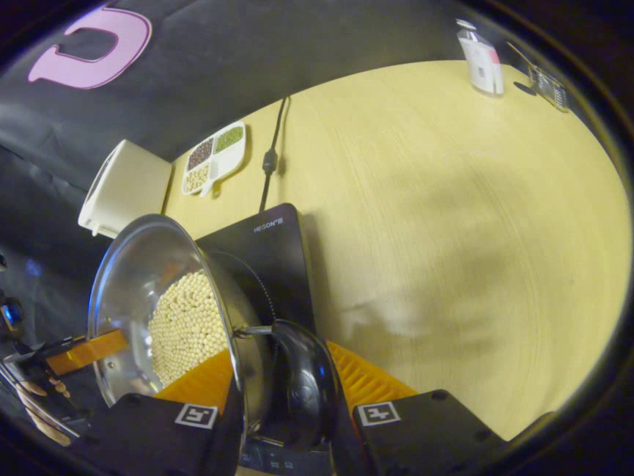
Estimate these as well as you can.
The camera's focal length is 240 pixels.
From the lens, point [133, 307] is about 23.3 centimeters away.
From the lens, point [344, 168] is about 29.6 centimeters away.
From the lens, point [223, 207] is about 36.5 centimeters away.
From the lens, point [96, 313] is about 20.1 centimeters away.
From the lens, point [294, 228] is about 22.8 centimeters away.
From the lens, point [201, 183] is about 38.8 centimeters away.
